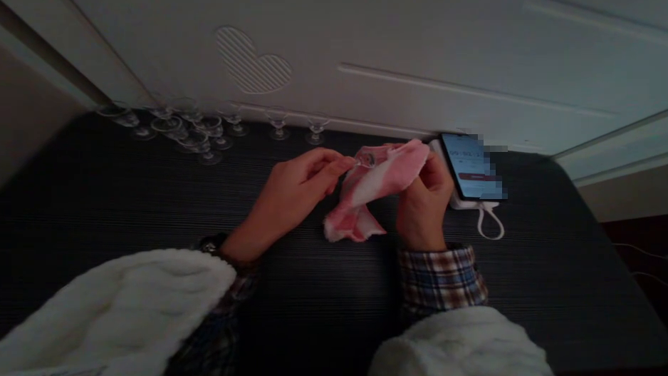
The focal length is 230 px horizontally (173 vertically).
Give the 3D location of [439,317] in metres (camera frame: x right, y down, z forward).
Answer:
(0.090, 0.145, 0.204)

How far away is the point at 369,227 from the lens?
0.256 m

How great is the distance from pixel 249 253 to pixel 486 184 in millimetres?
308

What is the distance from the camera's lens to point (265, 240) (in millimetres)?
193

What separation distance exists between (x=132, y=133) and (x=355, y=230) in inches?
13.37

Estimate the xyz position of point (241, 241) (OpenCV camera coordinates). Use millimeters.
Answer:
(-72, 55, 188)

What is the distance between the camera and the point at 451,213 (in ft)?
1.068

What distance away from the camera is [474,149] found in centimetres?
33.7

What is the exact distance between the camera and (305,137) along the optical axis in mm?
350

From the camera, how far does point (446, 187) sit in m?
0.218

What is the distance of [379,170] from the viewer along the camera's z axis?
0.208 meters

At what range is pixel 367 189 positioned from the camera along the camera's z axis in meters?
0.215

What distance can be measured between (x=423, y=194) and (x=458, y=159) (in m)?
0.169

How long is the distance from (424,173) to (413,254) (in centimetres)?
10.6

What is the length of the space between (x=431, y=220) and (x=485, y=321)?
115mm

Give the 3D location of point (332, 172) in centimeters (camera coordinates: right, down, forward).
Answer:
(-0.1, -1.9, 19.8)

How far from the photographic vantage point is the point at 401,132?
13.10 inches

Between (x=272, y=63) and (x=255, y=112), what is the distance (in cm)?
8.2
